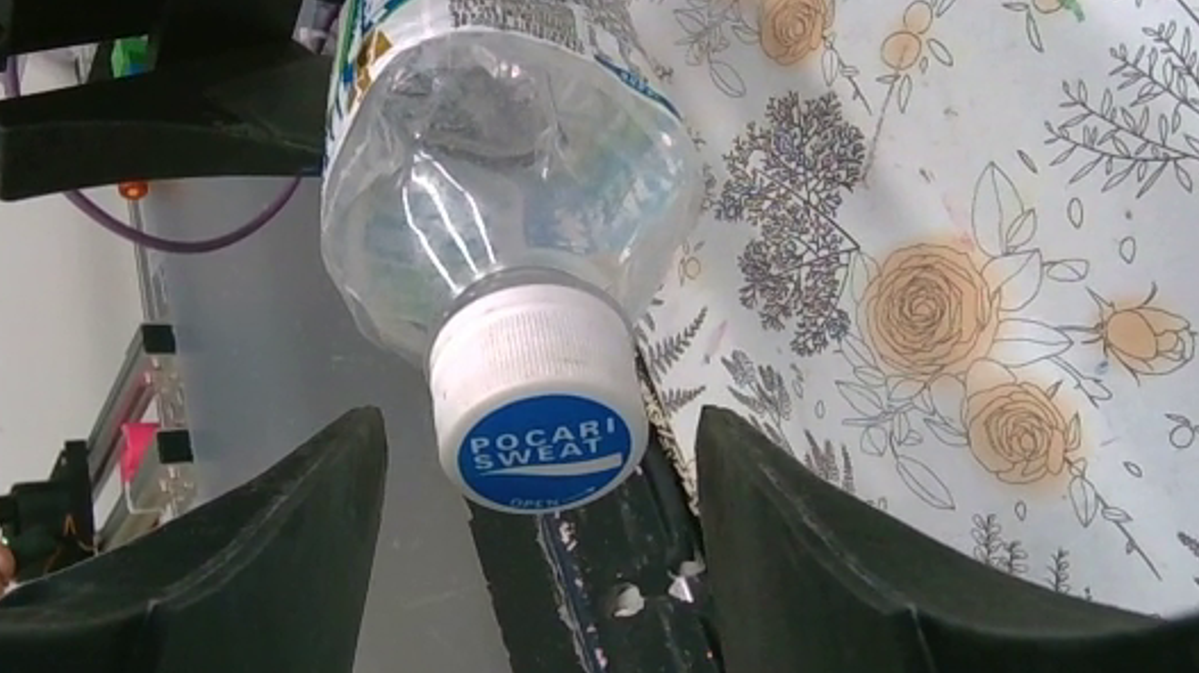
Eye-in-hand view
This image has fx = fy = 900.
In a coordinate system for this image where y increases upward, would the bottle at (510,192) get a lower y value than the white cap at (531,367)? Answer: no
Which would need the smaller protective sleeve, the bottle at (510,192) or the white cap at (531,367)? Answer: the white cap
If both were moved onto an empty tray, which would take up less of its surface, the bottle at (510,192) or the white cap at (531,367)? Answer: the white cap
